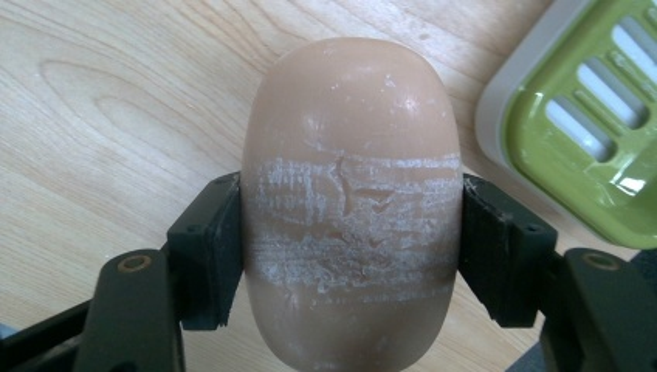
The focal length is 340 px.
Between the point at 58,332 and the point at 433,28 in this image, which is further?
the point at 433,28

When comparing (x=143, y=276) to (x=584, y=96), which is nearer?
(x=143, y=276)

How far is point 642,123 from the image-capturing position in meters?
0.14

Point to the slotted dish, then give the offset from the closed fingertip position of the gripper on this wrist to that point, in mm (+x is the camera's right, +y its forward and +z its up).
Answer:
(589, 146), offset (104, 31, 23)

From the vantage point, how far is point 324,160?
0.07 meters

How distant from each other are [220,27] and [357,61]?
0.08 m

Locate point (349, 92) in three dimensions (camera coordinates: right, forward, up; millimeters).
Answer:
(4, 65, 18)

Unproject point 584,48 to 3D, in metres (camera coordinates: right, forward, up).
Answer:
(0.081, 0.105, 0.043)

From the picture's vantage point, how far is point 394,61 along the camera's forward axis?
0.07 m

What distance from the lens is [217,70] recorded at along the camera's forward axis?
131mm

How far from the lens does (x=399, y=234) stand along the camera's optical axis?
0.07m

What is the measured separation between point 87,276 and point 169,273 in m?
0.13

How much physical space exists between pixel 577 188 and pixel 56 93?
0.660 feet

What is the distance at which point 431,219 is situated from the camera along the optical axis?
0.233ft

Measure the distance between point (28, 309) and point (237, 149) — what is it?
134 mm

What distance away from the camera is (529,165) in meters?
0.11

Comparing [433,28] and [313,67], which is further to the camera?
[433,28]

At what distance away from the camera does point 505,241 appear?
2.74 inches
